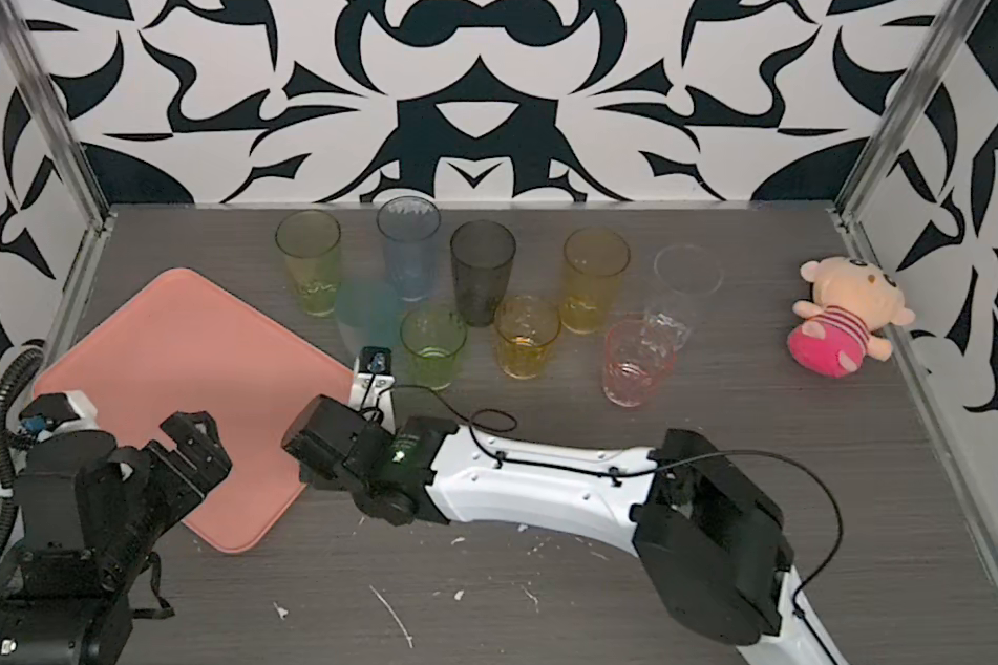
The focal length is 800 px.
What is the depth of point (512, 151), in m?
1.21
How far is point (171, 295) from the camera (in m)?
1.12
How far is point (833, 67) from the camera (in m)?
1.11
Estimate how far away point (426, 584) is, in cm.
87.6
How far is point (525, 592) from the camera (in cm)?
87.2
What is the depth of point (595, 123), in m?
1.18
